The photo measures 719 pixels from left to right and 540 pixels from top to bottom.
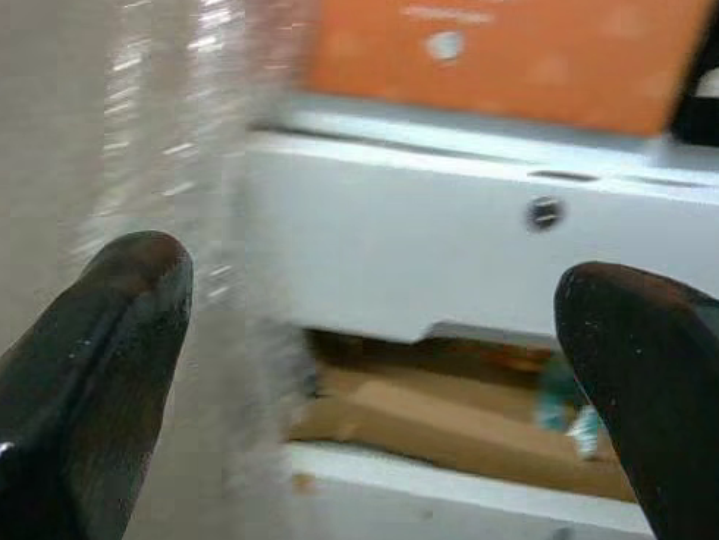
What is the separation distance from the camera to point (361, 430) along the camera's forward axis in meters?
0.540

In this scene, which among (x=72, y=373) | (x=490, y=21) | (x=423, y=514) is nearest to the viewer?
(x=72, y=373)

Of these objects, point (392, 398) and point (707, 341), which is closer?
point (707, 341)

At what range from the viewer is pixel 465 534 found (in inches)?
21.22

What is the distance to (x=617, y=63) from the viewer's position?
0.329 metres

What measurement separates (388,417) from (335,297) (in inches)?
6.60

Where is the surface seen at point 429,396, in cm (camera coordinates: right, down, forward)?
(6.4, 11.7, 56.4)

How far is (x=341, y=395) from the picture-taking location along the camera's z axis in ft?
1.771

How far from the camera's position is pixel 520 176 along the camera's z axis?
1.199 feet

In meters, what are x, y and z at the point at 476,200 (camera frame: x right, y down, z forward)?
(0.072, -0.043, 0.372)

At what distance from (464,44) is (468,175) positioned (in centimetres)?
7.6

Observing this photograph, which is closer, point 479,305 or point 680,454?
point 680,454

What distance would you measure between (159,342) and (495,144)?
0.321 metres

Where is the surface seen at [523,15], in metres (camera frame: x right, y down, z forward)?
(0.089, -0.139, 0.323)

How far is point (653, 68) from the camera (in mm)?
327

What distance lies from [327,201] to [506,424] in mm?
297

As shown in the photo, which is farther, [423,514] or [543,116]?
[423,514]

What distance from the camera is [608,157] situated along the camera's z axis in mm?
365

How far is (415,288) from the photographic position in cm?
41.2

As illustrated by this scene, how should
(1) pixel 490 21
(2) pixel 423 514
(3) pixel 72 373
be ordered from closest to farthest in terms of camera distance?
(3) pixel 72 373 → (1) pixel 490 21 → (2) pixel 423 514

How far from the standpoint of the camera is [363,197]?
0.380 metres

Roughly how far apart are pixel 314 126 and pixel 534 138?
137 mm

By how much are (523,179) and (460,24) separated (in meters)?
0.099
